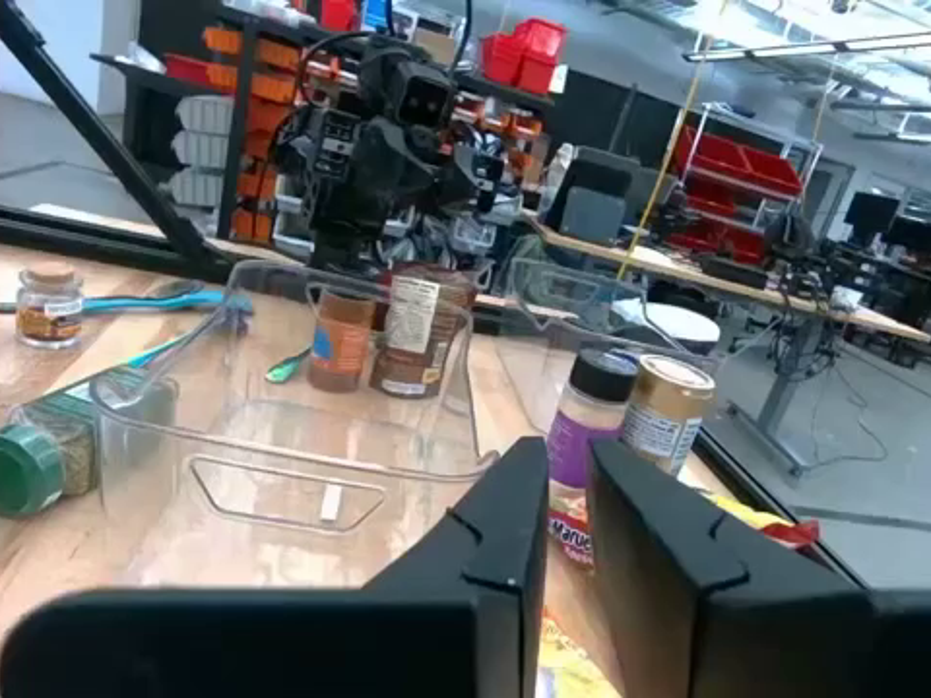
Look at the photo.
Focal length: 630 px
(1) With respect to the gripper, is the white label seen at [416, 291] located on the left or on the right?
Solution: left
(2) In which direction and by how much should the end effector translate sideways to align with the gold-lidded jar seen at [675, 388]? Answer in cm.
Solution: 10.9 right
(3) which way to nudge the arm for the black lid seen at [606, 371], left or right
Solution: right
(4) Along the approach vector, what's the offset from the TCP to the white label seen at [416, 291]? Answer in cm. Number only.
Solution: 41.2
(5) Along the direction of approach, how far does the gold-lidded jar seen at [675, 388] lie ahead of the tips? Answer in cm. Number only.
Solution: 30.4
